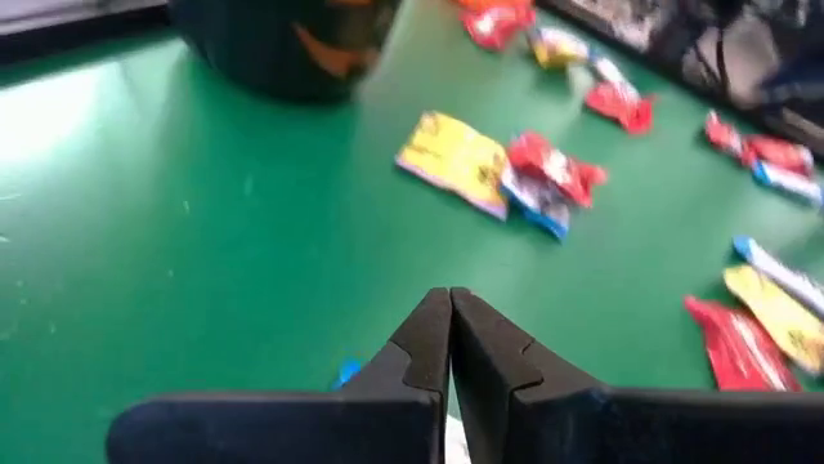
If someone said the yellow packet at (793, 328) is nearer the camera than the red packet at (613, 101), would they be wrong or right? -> Right
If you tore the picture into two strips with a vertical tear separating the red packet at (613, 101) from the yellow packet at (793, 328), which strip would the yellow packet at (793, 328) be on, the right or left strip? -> Right
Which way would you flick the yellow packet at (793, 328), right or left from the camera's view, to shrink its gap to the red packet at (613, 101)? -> Left
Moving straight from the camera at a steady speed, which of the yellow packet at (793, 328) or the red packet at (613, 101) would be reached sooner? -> The yellow packet
